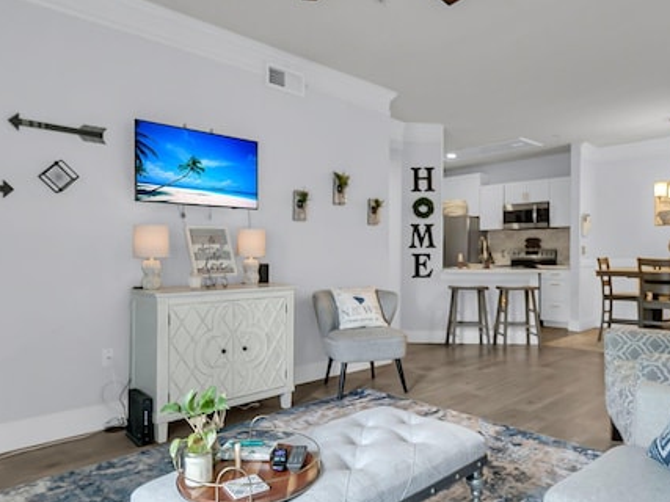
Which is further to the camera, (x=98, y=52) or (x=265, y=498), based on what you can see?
(x=98, y=52)

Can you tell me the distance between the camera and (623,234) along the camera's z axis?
279 inches

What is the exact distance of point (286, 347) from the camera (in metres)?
3.43

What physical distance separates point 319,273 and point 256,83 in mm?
1636

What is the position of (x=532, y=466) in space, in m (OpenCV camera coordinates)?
(1.00, 1.09, 2.38)

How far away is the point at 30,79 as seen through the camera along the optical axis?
2801mm

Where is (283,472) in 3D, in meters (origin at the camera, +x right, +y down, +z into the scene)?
(-0.15, 0.65, 1.39)

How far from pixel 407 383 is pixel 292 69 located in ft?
9.10

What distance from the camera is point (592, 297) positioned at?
7143 mm

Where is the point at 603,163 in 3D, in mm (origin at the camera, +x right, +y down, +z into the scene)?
(4074, -1312, 7305)

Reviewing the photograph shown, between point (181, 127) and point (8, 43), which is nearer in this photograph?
point (8, 43)

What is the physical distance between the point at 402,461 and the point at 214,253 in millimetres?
2268

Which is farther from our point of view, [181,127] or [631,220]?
[631,220]

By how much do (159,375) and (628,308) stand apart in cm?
669

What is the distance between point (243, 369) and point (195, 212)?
45.9 inches

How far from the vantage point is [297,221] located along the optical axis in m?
4.08

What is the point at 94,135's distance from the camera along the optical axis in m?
3.02

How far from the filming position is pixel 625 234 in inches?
278

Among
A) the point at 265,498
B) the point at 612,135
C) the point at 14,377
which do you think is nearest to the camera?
the point at 265,498

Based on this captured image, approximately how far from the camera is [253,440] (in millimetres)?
1608

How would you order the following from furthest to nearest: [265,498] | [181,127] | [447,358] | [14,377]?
[447,358]
[181,127]
[14,377]
[265,498]

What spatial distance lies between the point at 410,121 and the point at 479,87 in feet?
4.21

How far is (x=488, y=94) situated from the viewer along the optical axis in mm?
4937
